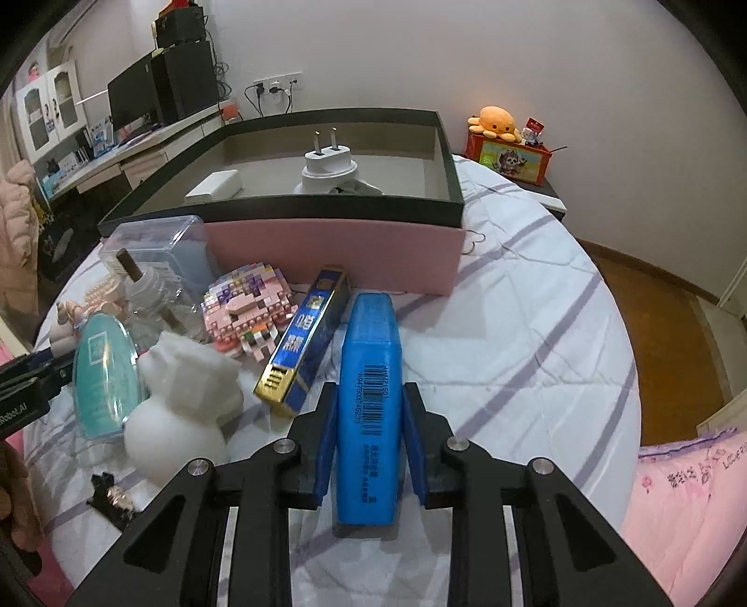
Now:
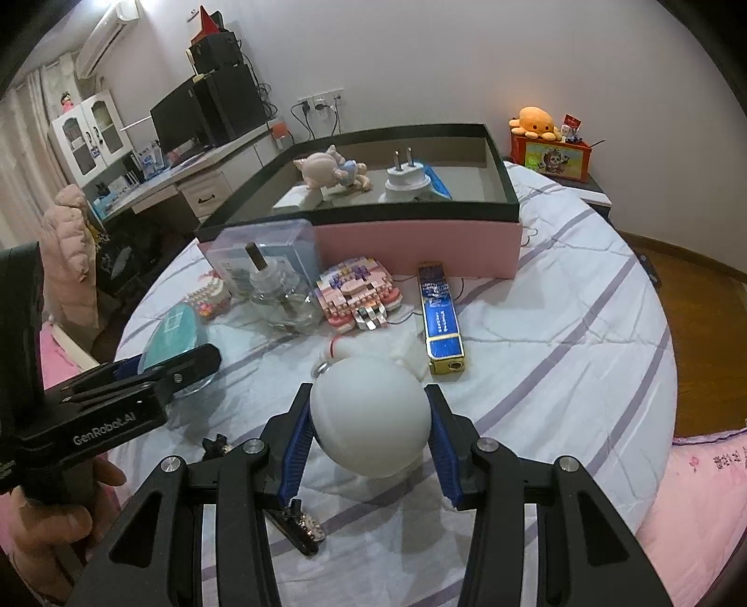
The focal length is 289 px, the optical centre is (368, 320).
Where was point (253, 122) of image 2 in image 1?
[204, 101]
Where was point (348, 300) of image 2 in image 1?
[234, 321]
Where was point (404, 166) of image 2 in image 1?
[326, 150]
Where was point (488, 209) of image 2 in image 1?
[421, 208]
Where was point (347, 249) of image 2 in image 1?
[243, 252]
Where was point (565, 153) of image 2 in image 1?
[523, 155]
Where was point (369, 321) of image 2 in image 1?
[257, 349]
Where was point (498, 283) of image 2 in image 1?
[429, 301]
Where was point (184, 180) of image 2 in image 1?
[128, 160]
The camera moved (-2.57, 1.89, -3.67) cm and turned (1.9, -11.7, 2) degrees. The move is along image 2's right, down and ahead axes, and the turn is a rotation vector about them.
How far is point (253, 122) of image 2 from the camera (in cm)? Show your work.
Match in image 1: (204, 101)
Lens distortion: too large to triangulate
Depth by eye ≈ 103.9 cm
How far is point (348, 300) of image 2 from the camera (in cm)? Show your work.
Match in image 1: (234, 321)
Lens distortion: too large to triangulate
Depth by eye ≈ 17.8 cm
